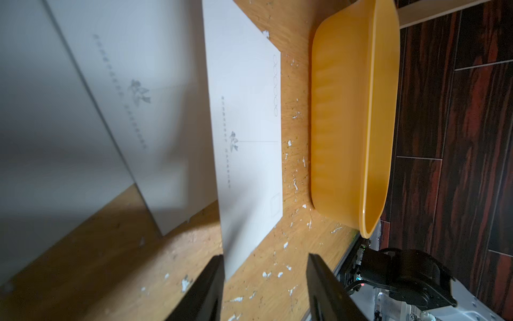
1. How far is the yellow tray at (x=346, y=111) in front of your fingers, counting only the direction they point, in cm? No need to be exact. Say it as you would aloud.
Eleven centimetres.
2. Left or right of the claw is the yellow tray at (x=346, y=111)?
Right.
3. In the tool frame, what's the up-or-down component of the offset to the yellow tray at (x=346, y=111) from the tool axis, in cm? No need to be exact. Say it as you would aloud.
Five centimetres up.
